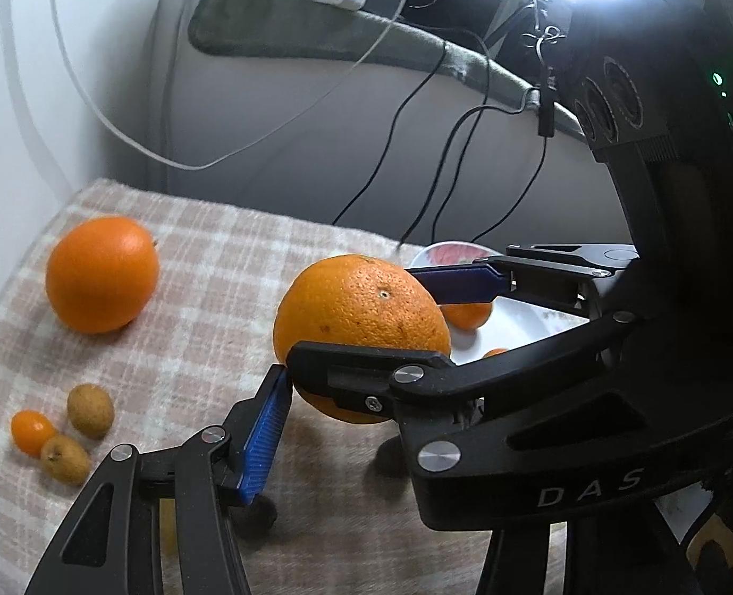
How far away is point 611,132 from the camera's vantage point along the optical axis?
0.232 feet

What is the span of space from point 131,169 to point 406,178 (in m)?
0.367

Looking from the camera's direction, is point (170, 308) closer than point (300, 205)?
Yes

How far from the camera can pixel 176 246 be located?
215 millimetres

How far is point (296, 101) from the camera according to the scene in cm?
32.2

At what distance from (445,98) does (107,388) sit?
418 millimetres

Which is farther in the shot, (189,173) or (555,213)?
(555,213)

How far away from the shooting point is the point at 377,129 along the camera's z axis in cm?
35.7

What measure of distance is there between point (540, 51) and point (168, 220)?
0.486 metres

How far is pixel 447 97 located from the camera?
0.326m

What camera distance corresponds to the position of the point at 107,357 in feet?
0.471

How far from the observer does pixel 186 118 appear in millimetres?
317

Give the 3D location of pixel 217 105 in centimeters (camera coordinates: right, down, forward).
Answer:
(-17.8, -22.8, 31.2)

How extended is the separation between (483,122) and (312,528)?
0.438 metres

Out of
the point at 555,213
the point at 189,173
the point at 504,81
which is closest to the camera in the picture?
the point at 504,81

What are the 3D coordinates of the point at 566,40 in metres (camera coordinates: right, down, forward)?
(0.064, -0.081, 0.064)

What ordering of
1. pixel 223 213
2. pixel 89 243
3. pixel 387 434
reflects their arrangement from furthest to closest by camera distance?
1. pixel 223 213
2. pixel 387 434
3. pixel 89 243

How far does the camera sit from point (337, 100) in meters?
0.326

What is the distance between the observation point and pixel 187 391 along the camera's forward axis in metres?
0.153

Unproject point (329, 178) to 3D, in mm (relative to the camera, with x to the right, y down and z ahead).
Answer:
(-48, -154, 402)

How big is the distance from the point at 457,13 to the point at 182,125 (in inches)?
17.05

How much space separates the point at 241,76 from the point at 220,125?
69 mm
